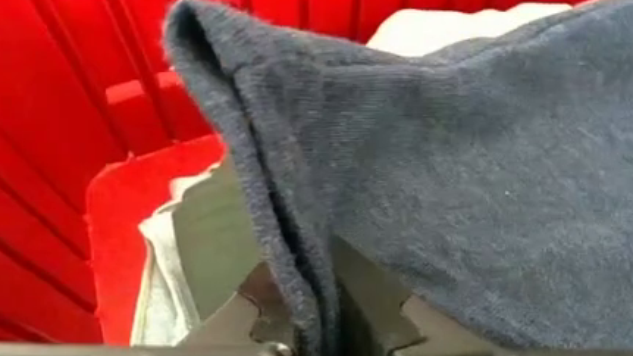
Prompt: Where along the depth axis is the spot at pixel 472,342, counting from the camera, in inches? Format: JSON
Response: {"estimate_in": 2.5}

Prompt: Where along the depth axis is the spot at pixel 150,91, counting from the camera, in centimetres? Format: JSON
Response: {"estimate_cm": 26.4}

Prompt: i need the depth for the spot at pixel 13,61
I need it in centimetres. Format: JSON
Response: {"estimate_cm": 20.0}

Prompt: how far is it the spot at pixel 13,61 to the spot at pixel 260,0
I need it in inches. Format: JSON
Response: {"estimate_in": 4.9}

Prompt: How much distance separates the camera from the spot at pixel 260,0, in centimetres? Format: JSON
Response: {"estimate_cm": 24.7}

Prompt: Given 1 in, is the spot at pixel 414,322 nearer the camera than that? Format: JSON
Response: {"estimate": false}

